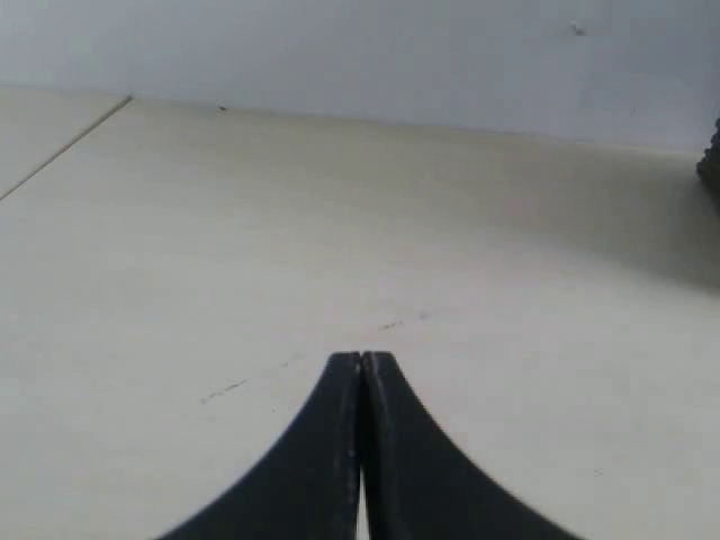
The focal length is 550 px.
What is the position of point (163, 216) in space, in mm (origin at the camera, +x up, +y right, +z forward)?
(25, -172, 492)

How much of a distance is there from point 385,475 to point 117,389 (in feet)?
1.01

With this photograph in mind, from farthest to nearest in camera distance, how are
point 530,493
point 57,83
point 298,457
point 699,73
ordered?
point 57,83
point 699,73
point 530,493
point 298,457

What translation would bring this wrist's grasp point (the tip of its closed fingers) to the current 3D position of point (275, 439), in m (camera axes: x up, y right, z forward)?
(-0.077, -0.048, 0.192)

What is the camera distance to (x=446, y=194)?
542 millimetres

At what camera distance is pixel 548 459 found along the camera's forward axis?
1.009 feet

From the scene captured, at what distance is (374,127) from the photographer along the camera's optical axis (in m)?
0.67

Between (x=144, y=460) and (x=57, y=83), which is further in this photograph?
(x=57, y=83)

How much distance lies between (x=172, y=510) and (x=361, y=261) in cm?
22.9

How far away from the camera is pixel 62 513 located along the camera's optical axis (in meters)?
0.27

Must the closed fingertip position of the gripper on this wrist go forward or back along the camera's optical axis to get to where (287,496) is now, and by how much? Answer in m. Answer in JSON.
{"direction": "back", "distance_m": 0.053}

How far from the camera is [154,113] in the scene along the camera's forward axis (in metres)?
0.67

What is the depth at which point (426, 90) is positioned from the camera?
647mm

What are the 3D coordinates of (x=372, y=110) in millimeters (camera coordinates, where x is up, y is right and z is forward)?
(163, 18, 671)

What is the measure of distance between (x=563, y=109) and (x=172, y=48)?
0.46 m

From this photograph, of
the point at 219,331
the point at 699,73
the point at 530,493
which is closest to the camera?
the point at 530,493

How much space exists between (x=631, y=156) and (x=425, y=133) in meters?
0.23

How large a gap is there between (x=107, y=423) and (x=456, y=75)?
50.0cm

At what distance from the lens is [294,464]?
75mm

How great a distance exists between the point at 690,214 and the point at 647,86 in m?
0.16

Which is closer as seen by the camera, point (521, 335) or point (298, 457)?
point (298, 457)

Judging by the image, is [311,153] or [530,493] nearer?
[530,493]

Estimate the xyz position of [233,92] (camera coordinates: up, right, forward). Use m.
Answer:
(0.188, -0.154, 0.687)

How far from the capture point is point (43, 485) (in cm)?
28.5

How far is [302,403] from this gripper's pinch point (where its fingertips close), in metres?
0.22

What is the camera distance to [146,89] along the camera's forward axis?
703mm

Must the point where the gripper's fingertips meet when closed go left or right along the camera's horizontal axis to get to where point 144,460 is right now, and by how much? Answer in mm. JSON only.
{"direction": "left", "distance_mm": 116}
